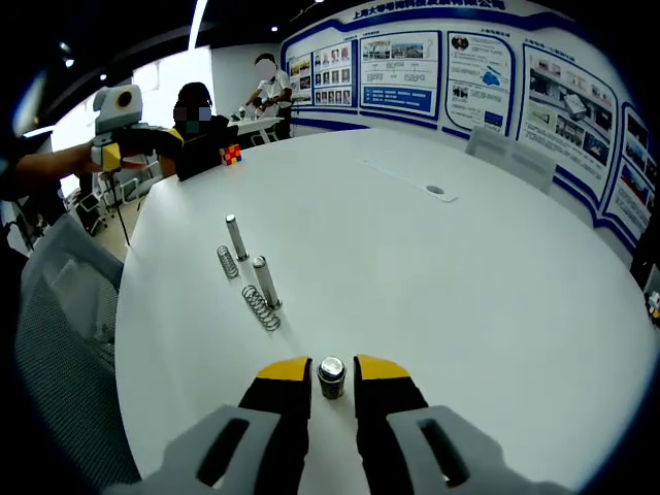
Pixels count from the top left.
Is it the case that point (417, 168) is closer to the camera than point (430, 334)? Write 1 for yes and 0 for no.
0

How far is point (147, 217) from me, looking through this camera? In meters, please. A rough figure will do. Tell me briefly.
I'd say 0.37 meters.

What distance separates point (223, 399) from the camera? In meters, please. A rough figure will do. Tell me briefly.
Roughly 0.13 meters.

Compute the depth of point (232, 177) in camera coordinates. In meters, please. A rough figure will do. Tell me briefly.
0.49 meters, roughly.

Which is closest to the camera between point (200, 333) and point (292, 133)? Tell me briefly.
Point (200, 333) is nearer.

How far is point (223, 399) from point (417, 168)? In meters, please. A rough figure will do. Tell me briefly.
It comes to 0.60 meters.

